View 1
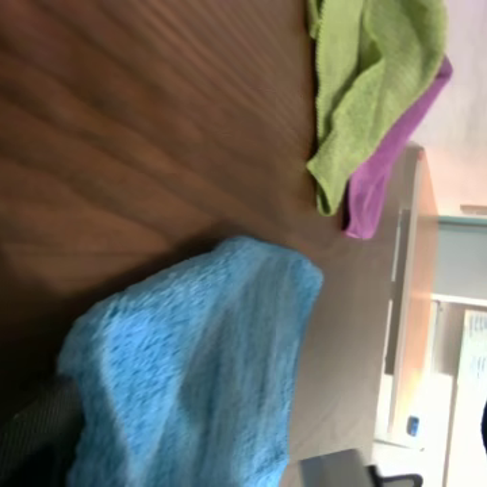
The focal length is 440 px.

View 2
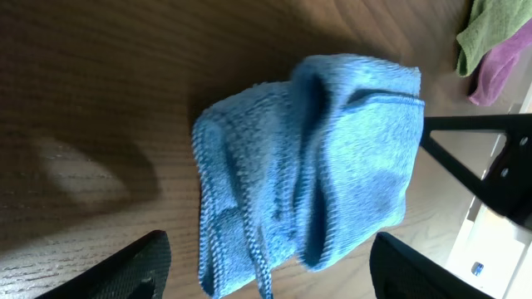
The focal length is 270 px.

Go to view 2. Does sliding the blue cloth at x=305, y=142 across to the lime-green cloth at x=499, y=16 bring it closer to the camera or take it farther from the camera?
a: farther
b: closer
a
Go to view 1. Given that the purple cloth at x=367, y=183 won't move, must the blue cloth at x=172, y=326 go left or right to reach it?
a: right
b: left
a
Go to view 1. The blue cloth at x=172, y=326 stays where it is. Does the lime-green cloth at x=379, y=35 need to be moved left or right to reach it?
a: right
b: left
b
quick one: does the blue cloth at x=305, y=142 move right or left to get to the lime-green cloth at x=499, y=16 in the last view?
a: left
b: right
b
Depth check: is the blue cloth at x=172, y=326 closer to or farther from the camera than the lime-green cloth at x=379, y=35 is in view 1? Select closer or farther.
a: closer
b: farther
a
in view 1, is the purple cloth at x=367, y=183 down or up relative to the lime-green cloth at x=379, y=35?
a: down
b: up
a
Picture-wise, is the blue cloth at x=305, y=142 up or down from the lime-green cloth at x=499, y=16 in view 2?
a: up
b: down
b
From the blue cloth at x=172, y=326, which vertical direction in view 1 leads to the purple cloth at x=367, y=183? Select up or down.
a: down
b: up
b
